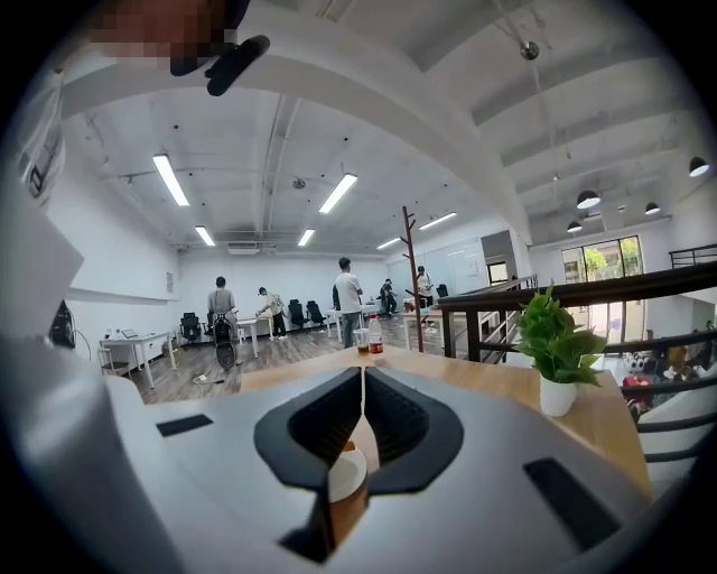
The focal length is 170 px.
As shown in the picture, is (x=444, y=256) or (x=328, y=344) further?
(x=444, y=256)

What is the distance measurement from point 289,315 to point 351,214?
4.00 m

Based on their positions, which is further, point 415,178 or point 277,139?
point 415,178

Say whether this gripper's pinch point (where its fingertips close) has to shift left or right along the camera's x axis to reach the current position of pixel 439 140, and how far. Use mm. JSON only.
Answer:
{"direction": "right", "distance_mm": 591}

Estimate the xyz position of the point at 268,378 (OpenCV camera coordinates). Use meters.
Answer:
(-0.436, 0.430, 0.657)

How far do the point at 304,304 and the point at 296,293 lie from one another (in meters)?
0.50

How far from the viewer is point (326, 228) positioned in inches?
221.14

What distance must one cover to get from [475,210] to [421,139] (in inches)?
194.55

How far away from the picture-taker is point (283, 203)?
3798 mm

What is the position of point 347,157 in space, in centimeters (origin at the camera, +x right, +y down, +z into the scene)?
(-29.4, -242.9, 277.4)

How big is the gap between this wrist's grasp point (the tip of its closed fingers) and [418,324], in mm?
1182

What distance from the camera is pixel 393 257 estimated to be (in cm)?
619.0

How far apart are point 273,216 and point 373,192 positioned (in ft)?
9.31

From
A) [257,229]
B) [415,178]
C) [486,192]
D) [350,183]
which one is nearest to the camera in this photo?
[486,192]

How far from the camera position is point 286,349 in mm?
3803

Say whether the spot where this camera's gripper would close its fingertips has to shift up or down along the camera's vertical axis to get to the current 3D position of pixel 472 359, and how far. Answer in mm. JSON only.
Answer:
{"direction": "down", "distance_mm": 311}

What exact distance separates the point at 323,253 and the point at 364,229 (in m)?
1.81

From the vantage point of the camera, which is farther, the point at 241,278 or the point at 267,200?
the point at 241,278

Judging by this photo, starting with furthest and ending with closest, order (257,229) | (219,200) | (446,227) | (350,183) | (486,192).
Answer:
(446,227)
(257,229)
(219,200)
(350,183)
(486,192)

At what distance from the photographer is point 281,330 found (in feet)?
16.87

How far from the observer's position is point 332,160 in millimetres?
2783

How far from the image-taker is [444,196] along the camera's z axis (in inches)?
177.21

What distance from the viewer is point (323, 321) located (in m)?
5.91

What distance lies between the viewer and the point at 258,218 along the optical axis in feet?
12.91

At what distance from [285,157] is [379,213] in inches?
132.36

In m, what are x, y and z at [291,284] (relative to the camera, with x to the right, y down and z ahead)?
(-2.536, -0.015, 5.726)

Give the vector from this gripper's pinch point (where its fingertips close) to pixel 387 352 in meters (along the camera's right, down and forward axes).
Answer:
(0.137, 0.318, 0.772)
